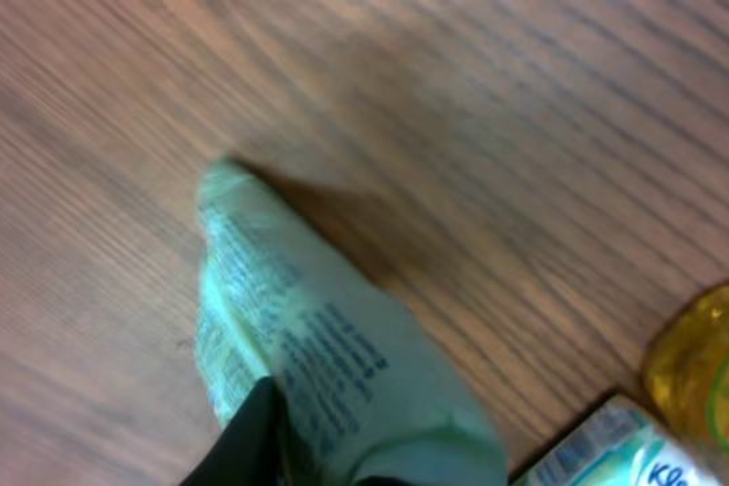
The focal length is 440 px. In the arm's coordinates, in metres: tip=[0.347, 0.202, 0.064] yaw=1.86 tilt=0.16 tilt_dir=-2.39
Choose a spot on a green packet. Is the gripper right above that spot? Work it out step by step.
Green packet: pixel (620, 451)
Where the gripper would land: (346, 279)
Gap right in the image ≈ 0.094 m
Gap up in the image ≈ -0.050 m
Image right, in the arm's axes = (cos(yaw), sin(yaw)) = (cos(1.86), sin(1.86)) = (-0.285, 0.958)
Image up, in the arm's axes = (-sin(yaw), cos(yaw)) = (-0.958, -0.285)
Move = gap right × image right + gap up × image up = 0.094 × (-0.285, 0.958) + (-0.050) × (-0.958, -0.285) = (0.021, 0.104) m
Goal = tip + move = (0.347, 0.202) + (0.021, 0.104) = (0.368, 0.306) m
Distance to move = √(0.021² + 0.104²) = 0.106 m
Lined up (within 0.02 m)? 0.106 ≥ 0.02, so no
